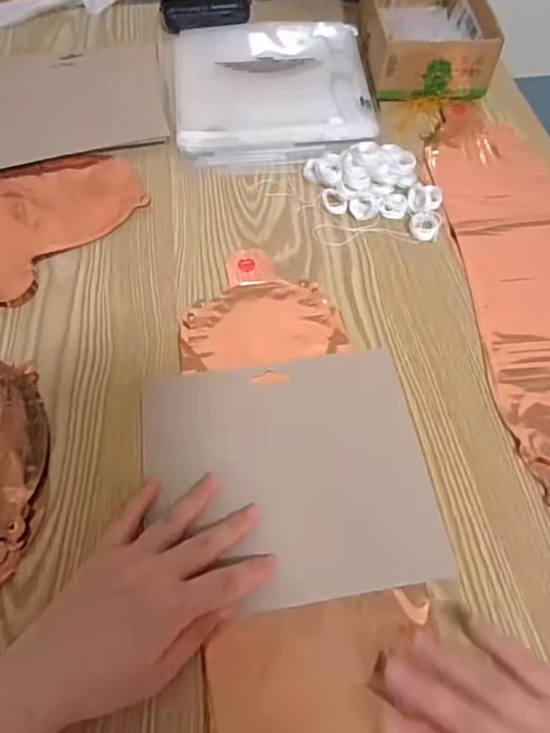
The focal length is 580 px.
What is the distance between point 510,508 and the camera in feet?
1.345

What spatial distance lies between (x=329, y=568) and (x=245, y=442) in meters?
0.098

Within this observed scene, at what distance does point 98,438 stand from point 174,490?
6.9 centimetres

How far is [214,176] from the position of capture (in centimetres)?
55.3

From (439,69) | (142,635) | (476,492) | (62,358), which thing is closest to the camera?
(142,635)

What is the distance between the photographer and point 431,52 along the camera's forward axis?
56.0 cm

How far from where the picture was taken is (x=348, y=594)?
383mm

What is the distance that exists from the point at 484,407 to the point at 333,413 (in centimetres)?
11.2

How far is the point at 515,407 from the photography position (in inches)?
17.30

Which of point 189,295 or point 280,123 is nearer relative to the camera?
point 189,295

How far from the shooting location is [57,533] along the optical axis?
40.3 centimetres

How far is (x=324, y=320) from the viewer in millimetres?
473

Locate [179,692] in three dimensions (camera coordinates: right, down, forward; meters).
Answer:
(-0.053, 0.178, 0.363)

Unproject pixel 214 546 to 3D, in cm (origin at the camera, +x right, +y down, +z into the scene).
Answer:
(-3.7, 10.6, 37.9)

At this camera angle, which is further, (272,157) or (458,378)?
(272,157)

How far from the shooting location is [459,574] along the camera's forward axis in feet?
1.286

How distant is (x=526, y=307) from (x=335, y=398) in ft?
0.599

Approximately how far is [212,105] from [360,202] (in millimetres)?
198

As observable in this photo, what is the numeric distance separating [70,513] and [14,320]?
0.167 m

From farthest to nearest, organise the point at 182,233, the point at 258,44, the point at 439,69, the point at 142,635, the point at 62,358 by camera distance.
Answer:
1. the point at 258,44
2. the point at 439,69
3. the point at 182,233
4. the point at 62,358
5. the point at 142,635

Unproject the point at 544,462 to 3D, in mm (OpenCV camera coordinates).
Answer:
(188, 63, 423)

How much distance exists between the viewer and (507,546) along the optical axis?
1.311ft
